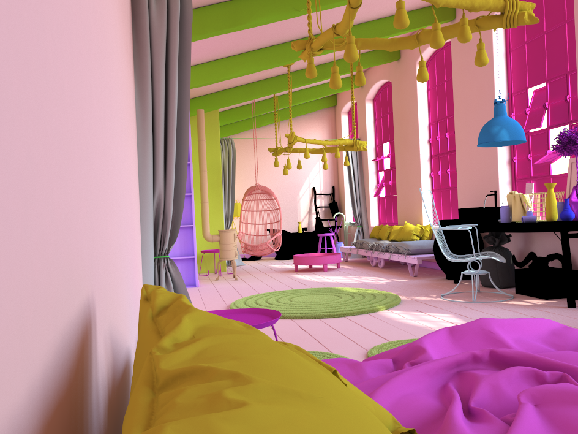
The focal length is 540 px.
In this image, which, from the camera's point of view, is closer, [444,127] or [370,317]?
[370,317]

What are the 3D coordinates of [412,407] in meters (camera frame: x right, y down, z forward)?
(0.37, 0.58, 1.63)

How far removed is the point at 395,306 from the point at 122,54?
3917mm

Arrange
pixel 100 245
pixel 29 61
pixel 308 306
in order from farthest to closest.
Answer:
1. pixel 308 306
2. pixel 100 245
3. pixel 29 61

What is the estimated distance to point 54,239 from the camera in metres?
0.95

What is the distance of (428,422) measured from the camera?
159 centimetres

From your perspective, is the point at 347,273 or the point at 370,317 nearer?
the point at 370,317

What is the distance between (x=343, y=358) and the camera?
2.12 metres

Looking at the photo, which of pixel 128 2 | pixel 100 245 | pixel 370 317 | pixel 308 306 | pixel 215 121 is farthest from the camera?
pixel 215 121

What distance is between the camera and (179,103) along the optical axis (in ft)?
12.1

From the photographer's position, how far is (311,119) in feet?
46.4

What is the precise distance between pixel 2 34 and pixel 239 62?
7.04 meters

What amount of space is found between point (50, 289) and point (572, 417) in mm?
1349

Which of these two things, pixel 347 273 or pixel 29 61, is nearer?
pixel 29 61

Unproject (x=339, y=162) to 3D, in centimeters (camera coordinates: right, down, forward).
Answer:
(131, -141, 1410)

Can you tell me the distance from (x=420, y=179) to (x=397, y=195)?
3.51 ft

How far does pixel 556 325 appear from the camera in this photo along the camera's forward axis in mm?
2541

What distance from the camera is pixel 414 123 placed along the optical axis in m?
9.71

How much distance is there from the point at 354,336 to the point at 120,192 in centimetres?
266

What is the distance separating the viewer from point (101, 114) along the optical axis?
66.9 inches

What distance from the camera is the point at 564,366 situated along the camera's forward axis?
5.99 ft

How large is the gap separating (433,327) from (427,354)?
102 inches

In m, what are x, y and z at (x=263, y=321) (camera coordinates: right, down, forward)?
(-0.14, 0.56, 2.89)
